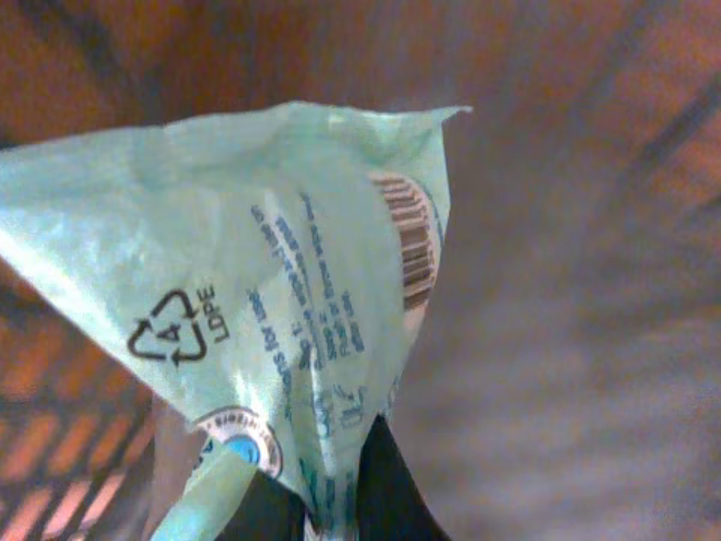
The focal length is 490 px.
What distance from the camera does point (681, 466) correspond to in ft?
0.696

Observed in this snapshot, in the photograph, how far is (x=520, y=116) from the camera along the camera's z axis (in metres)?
0.239

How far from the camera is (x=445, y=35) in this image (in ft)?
0.760

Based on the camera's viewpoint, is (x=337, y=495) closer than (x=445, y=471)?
Yes

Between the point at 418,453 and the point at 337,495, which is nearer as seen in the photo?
the point at 337,495

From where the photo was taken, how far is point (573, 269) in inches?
8.91

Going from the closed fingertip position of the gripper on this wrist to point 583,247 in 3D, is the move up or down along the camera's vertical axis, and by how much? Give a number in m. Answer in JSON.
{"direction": "up", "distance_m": 0.045}

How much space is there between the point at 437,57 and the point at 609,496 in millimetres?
214

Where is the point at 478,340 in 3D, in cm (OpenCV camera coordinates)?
(5.4, 3.3, 23.0)

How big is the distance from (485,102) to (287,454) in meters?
0.216

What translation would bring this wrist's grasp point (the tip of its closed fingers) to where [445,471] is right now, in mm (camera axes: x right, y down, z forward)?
(44, 58, 129)

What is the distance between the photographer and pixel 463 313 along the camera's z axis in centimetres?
23.2

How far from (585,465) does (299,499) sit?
0.192 metres

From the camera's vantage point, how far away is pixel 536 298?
228 millimetres

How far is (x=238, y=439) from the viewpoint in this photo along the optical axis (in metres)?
0.067

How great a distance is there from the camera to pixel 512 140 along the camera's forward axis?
238 mm

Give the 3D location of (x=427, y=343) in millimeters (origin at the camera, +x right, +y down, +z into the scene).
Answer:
(31, 35, 234)

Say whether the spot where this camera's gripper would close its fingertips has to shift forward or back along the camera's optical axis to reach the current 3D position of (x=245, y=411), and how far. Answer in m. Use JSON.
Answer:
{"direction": "back", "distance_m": 0.027}

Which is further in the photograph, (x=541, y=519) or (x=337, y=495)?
(x=541, y=519)

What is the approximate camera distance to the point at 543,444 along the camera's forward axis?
0.718 feet

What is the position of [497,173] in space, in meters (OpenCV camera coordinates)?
(0.066, -0.047, 0.238)

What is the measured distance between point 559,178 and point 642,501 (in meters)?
0.145

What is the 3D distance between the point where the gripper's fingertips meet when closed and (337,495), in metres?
0.027

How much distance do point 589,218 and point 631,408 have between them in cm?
8.6
